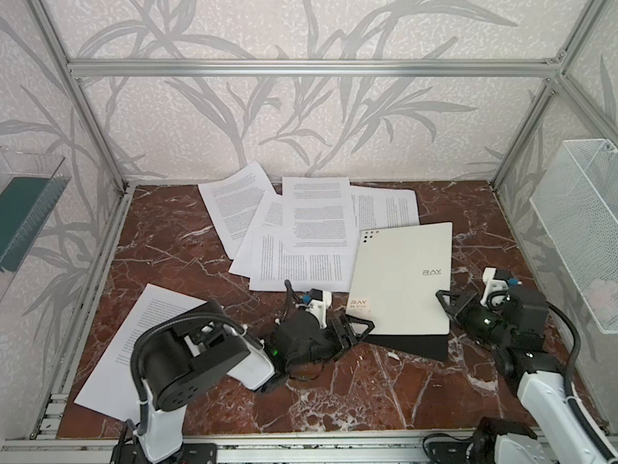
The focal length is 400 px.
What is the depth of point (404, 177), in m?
1.28
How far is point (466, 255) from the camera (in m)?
1.07
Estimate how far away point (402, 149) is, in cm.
119.6
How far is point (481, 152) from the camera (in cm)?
120.6
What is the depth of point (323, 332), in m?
0.81
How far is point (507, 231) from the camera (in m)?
1.14
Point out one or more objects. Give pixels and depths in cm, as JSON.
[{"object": "printed sheet", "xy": [233, 195], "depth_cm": 121.5}, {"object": "printed sheet", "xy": [316, 212], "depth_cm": 116.3}, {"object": "printed sheet under pile", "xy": [266, 213], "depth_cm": 115.9}]
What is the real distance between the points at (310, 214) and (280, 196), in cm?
11.1
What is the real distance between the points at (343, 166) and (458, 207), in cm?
36.5
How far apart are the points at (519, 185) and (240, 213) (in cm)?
84.1
